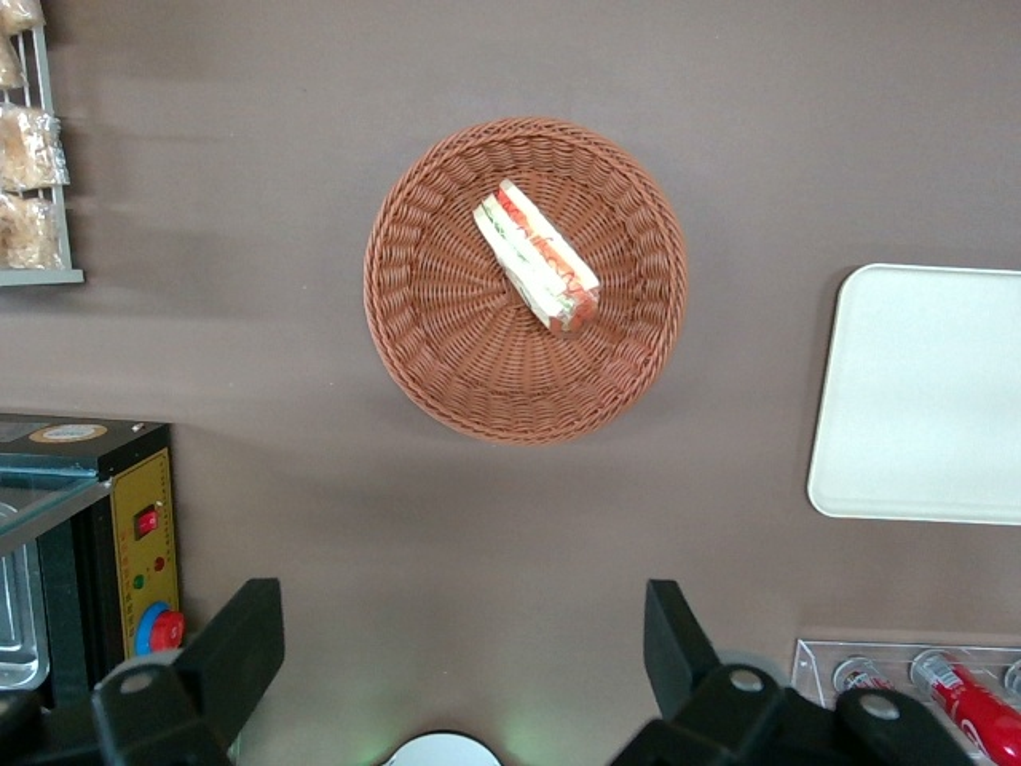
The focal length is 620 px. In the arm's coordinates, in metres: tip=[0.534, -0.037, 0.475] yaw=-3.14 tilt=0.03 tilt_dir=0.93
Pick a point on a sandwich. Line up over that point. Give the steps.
Sandwich: pixel (535, 257)
Spot straight below the gripper: (507, 357)
Gap right in the picture ≈ 0.026 m
Gap up in the picture ≈ 0.095 m
Picture right, in the arm's axes = (cos(yaw), sin(yaw)) = (cos(-3.14), sin(-3.14)) = (-1.000, -0.002)
Picture up, in the arm's axes = (-sin(yaw), cos(yaw)) = (0.002, -1.000)
Move = gap right × picture right + gap up × picture up = 0.026 × (-1.000, -0.002) + 0.095 × (0.002, -1.000) = (-0.026, -0.095) m
Target = tip + move = (0.534, -0.037) + (-0.026, -0.095) = (0.508, -0.132) m
Length of the move = √((-0.026)² + (-0.095)²) = 0.098 m
Lined up before moving (within 0.02 m)? 0.098 ≥ 0.02, so no
